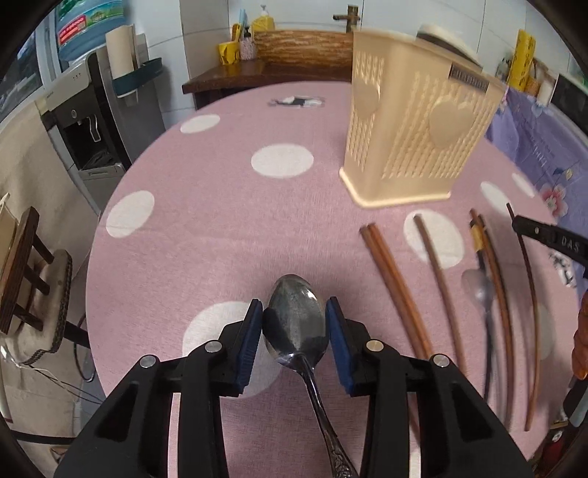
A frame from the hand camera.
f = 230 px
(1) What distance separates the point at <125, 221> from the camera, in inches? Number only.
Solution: 7.6
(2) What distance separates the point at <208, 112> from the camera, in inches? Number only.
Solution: 13.3
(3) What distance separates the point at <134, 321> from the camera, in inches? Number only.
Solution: 5.4
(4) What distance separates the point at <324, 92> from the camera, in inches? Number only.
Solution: 15.6
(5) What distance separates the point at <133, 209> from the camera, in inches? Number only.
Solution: 8.0
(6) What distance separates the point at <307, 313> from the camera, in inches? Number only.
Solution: 4.3
